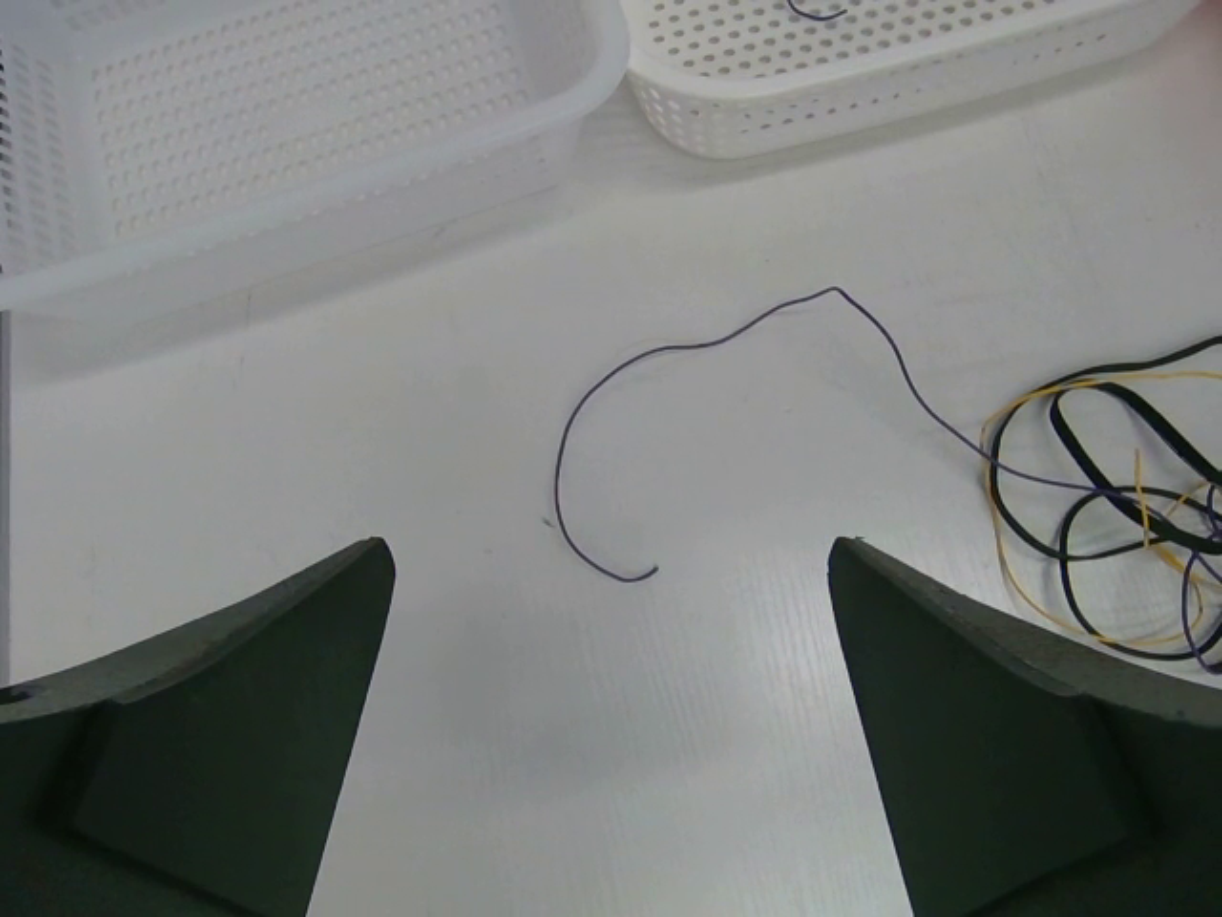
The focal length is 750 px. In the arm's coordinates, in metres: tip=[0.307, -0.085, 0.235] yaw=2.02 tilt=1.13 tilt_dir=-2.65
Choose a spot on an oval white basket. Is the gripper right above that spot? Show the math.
Oval white basket: at (774, 85)
Where the gripper would land: (660, 615)
Offset right in the picture ≈ 0.059 m
Offset up in the picture ≈ 0.224 m
Picture right, in the arm's axes = (cos(yaw), sin(yaw)) = (cos(2.02), sin(2.02)) = (-0.434, 0.901)
Picture up, in the arm's axes = (-sin(yaw), cos(yaw)) = (-0.901, -0.434)
Move = offset right × picture right + offset up × picture up = 0.059 × (-0.434, 0.901) + 0.224 × (-0.901, -0.434) = (-0.227, -0.044) m
New position = tip + move = (0.307, -0.085) + (-0.227, -0.044) = (0.080, -0.129) m
Length of the move = √((-0.227)² + (-0.044)²) = 0.231 m
Lined up (within 0.02 m)? 0.231 ≥ 0.02, so no
